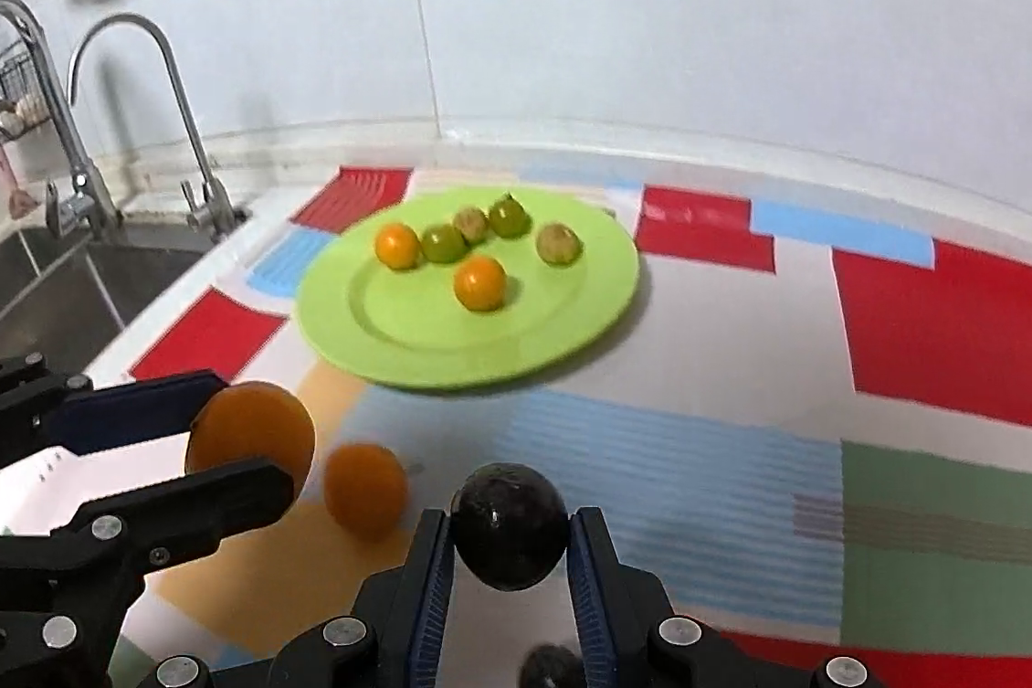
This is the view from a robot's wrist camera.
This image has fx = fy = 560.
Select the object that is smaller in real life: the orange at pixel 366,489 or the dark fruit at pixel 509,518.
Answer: The dark fruit.
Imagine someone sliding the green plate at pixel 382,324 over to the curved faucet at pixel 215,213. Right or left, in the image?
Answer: Left.
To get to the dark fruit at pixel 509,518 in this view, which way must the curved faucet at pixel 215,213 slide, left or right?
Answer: Right.
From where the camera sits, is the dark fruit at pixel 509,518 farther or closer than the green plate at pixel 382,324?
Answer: Closer.
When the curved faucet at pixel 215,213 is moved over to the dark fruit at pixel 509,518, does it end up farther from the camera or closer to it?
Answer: Closer.
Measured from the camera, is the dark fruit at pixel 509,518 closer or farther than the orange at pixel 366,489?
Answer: Closer.
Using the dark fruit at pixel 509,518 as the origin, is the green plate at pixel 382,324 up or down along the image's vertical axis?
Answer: Up.
